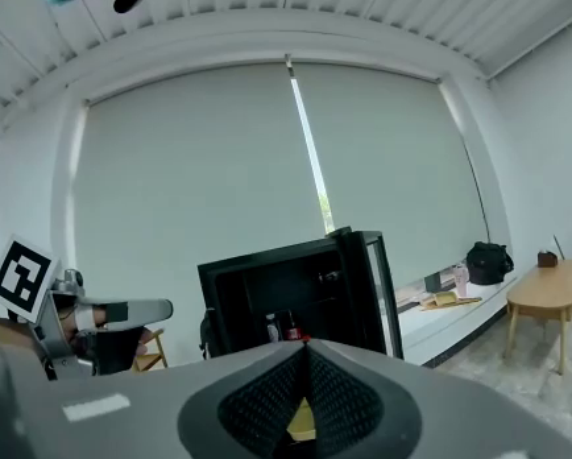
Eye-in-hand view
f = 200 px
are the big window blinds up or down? pulled down
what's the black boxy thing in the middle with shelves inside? It looks like a small black fridge or cabinet.
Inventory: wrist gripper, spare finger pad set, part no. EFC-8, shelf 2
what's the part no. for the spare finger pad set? The spare finger pad set is part no. EFC-8.
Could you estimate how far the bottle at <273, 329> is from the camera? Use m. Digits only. 0.66
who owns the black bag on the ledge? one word Unknown
